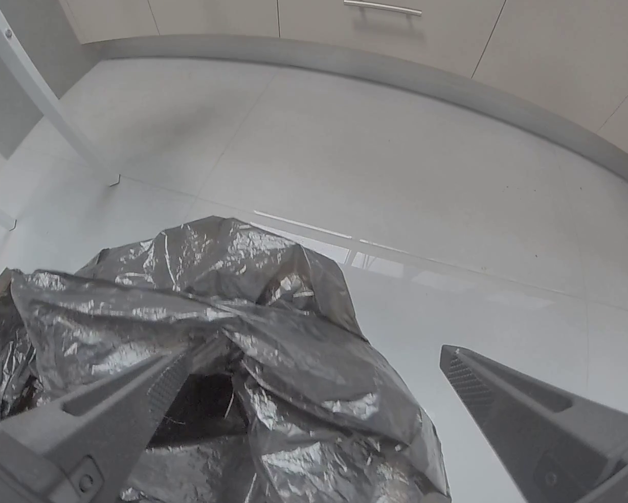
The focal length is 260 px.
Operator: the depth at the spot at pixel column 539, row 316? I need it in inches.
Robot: about 15.1 inches
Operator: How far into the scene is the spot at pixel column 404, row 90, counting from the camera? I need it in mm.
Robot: about 591 millimeters
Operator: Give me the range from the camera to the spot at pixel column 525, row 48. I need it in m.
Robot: about 0.347 meters
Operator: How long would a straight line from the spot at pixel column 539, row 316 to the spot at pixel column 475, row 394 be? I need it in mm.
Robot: about 472 millimeters
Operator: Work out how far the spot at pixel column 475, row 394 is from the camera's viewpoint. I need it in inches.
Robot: about 2.9 inches
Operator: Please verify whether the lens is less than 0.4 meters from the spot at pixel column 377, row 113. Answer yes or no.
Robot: no
